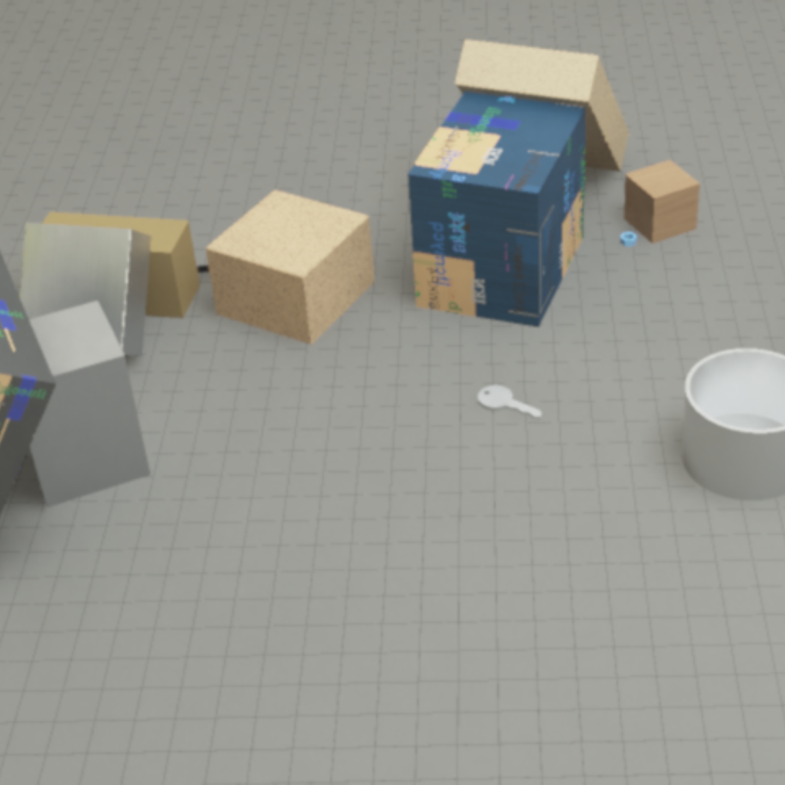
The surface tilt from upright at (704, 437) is 0°.
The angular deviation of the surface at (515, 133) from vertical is 90°.
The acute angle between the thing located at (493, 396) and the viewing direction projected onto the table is 59°.
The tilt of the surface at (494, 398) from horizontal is 2°.
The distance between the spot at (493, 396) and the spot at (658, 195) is 20 centimeters.
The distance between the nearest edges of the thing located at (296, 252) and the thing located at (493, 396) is 12 centimeters.
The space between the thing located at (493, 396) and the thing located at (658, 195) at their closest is 19 centimeters.
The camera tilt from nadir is 51°.
